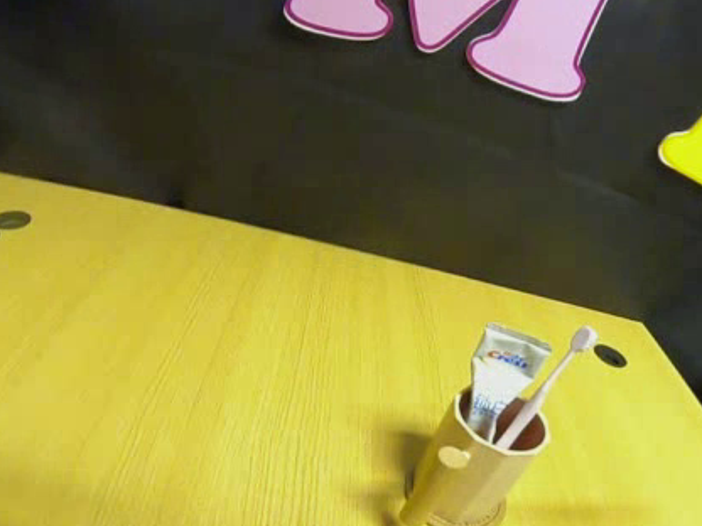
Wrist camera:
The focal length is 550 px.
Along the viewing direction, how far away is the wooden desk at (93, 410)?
15.1 inches
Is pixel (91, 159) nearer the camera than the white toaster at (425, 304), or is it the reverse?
I can't tell, because I don't see any white toaster.
